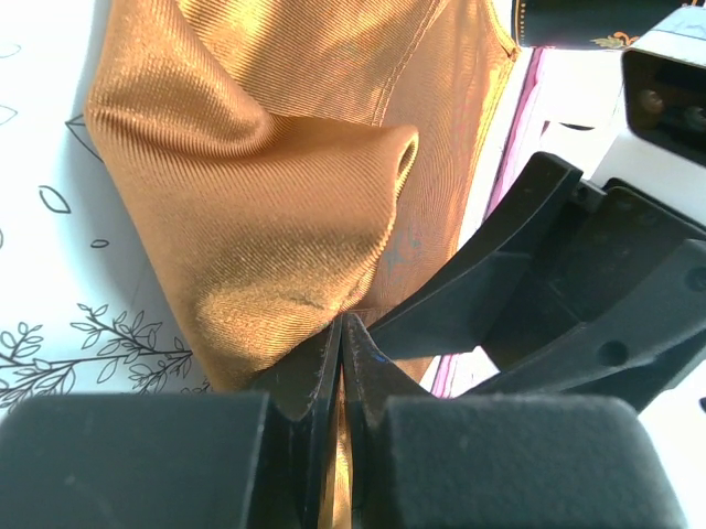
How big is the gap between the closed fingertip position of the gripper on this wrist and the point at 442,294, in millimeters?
49

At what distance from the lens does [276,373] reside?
0.09 m

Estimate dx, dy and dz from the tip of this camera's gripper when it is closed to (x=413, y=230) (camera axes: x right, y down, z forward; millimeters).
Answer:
(37, -37, 73)

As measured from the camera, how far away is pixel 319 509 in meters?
0.07

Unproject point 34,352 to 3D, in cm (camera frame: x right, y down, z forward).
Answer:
(-5.2, 1.4, 7.2)

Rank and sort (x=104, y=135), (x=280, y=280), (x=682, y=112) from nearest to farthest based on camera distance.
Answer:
(x=104, y=135) < (x=280, y=280) < (x=682, y=112)

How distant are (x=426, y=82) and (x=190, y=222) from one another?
0.14 m

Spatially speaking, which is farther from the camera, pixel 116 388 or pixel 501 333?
pixel 501 333

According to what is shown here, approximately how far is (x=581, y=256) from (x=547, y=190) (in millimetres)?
29

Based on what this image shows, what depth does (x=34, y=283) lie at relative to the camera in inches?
2.71

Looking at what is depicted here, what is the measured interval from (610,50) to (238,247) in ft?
1.15

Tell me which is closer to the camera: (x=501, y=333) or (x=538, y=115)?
(x=501, y=333)

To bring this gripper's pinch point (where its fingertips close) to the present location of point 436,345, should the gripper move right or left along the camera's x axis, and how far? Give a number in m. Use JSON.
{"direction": "right", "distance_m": 0.042}

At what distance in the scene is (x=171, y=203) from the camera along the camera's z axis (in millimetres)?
81

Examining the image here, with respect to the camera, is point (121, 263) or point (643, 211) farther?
point (643, 211)

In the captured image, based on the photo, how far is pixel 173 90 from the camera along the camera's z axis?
0.253 feet

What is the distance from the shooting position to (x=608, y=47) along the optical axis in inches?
12.18

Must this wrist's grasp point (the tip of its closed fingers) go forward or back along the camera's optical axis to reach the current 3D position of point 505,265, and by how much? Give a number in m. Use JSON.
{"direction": "forward", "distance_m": 0.030}

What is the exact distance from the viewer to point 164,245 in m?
0.08

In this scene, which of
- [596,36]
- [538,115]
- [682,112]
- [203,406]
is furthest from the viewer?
[538,115]

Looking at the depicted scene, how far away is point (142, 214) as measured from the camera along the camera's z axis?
80 mm

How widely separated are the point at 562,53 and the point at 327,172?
46.1 centimetres

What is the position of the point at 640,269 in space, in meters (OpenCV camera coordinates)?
(0.105, 0.000, 0.151)

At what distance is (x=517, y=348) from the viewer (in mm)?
185

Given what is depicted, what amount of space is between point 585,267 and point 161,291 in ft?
0.50

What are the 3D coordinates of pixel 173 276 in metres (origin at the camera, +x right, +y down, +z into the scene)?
(-0.034, 0.002, 0.087)
